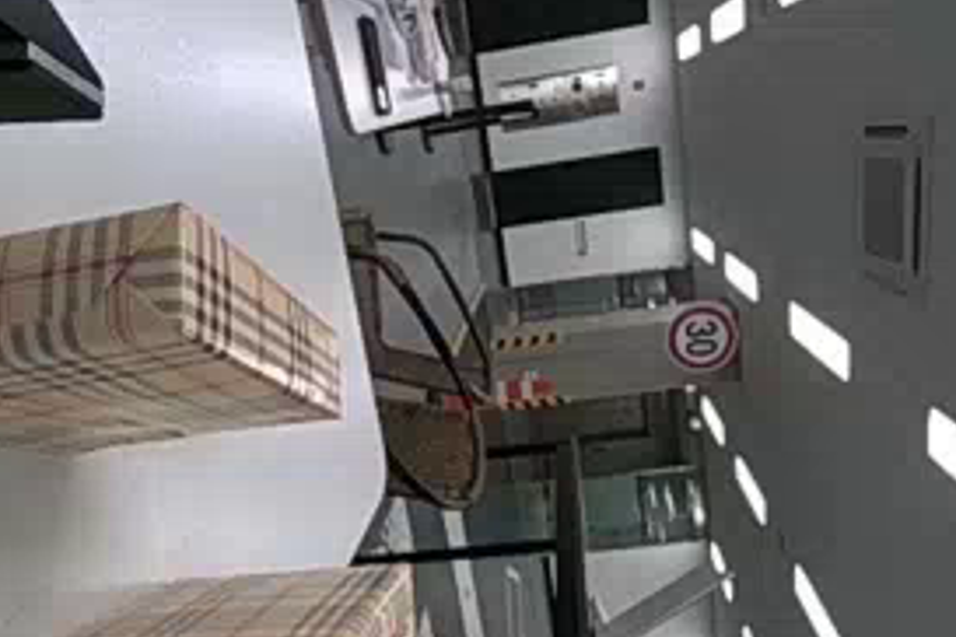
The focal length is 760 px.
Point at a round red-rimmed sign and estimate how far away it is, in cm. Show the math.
Pixel: (702, 348)
Opposite edges: (670, 336), (737, 336)
Apparent size = 737 − 670 = 67 px
Physical size ≈ 42.0 cm
Depth = focal length × physical size / apparent size = 760 × 42.0 / 67 = 476.4 cm
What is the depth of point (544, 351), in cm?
834.6
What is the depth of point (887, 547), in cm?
452.1
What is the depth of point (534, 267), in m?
10.030
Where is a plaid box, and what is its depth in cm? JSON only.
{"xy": [75, 337], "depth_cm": 16.1}
